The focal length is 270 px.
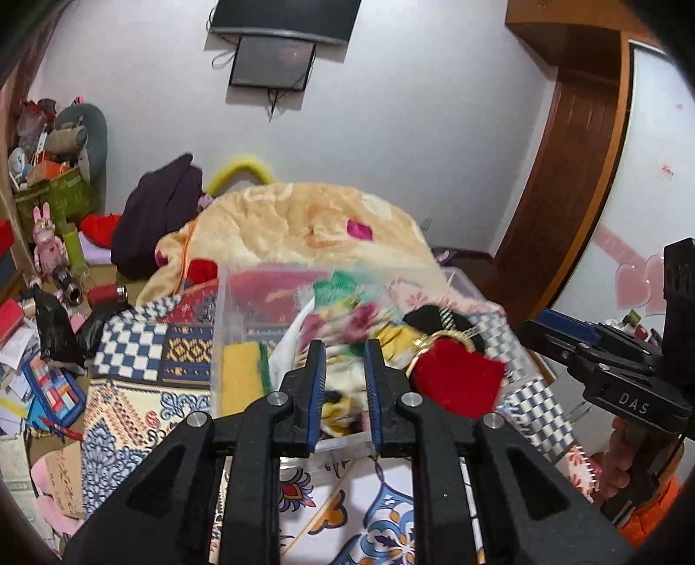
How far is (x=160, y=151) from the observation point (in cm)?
107.4

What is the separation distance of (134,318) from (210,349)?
14.2 cm

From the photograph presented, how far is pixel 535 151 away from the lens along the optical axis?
1.68 m

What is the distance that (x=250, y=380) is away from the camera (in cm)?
14.3

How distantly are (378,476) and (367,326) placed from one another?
0.13m

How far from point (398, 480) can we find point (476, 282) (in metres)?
2.11

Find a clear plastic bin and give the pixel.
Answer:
(224, 313)

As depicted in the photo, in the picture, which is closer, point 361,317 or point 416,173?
point 361,317

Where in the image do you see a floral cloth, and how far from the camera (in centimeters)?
[343, 330], 15.9 centimeters

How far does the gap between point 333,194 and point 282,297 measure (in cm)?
60.9

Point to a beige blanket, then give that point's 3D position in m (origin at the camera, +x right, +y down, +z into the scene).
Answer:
(304, 226), at (-0.121, -0.149, 0.721)

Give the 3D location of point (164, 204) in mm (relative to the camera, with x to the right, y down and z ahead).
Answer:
(-522, -216, 606)

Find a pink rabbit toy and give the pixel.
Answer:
(48,244)

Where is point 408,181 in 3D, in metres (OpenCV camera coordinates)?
(0.400, -0.666, 1.668)

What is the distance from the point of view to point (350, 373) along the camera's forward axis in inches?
5.91

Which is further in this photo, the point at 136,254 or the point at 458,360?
the point at 136,254

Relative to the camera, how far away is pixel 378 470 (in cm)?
17.2

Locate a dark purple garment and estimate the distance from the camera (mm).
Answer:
(161, 217), 589 mm

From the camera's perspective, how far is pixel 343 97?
1226mm

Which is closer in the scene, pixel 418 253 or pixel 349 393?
pixel 349 393

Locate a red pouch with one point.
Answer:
(456, 383)

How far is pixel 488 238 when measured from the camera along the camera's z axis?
222.4 centimetres

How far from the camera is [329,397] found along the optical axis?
0.449ft
